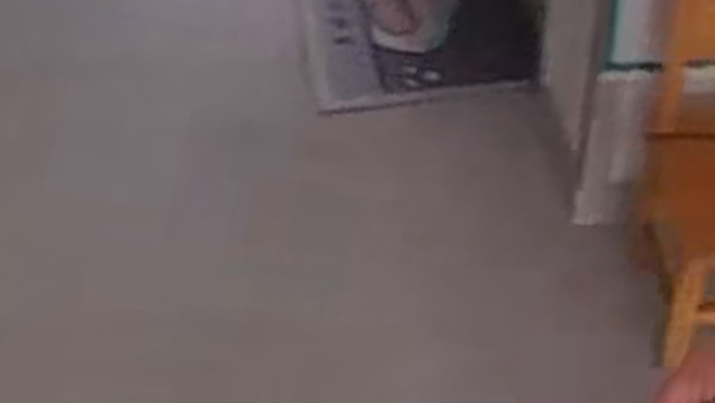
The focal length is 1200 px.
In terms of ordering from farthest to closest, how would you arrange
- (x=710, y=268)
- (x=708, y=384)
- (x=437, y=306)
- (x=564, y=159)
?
1. (x=564, y=159)
2. (x=437, y=306)
3. (x=710, y=268)
4. (x=708, y=384)

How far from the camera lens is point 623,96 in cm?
174.0

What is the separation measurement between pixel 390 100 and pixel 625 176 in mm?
477

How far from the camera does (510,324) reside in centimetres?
174.9

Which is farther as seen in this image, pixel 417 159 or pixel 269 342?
pixel 417 159

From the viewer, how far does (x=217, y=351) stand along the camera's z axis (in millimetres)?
1652

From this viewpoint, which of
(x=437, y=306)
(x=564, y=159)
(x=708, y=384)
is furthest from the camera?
(x=564, y=159)

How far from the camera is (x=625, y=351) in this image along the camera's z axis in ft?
5.678

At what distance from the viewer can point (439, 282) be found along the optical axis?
1.802 metres

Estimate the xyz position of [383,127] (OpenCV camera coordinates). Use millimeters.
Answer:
(44, -125, 2025)

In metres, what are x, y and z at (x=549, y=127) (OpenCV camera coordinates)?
(0.329, -0.126, 2.043)

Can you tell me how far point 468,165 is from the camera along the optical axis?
197.1 cm

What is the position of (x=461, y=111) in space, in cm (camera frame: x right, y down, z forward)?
(18.1, -15.7, 209.2)

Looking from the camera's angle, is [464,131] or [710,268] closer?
[710,268]

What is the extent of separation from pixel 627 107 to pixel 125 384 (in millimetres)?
806

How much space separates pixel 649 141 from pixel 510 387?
418mm

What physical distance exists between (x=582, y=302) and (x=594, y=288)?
38mm

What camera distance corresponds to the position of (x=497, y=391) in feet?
5.533

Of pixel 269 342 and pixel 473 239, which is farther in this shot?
pixel 473 239

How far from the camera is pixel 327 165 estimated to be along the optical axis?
1.961m

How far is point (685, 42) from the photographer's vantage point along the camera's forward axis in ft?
5.468

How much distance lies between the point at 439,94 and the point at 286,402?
0.705 meters

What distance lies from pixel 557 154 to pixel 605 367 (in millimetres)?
406
